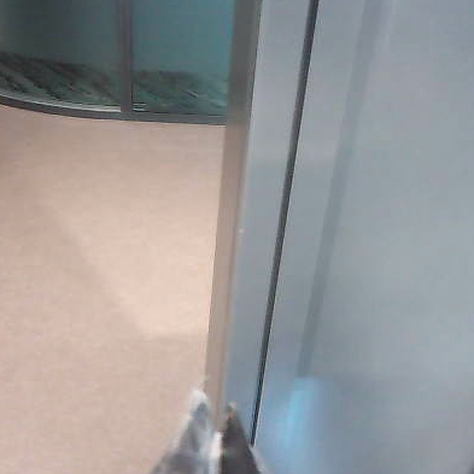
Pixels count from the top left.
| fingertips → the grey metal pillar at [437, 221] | 289 mm |
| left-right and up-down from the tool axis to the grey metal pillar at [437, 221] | right 118 mm and down 100 mm |
